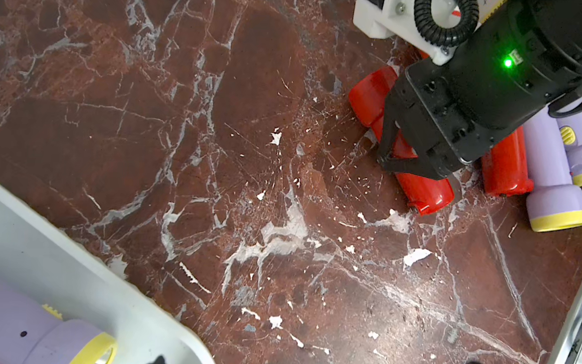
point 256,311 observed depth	265 mm
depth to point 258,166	291 mm
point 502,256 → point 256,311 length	233 mm
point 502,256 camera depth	305 mm
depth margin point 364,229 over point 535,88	125 mm
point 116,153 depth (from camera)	277 mm
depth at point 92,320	246 mm
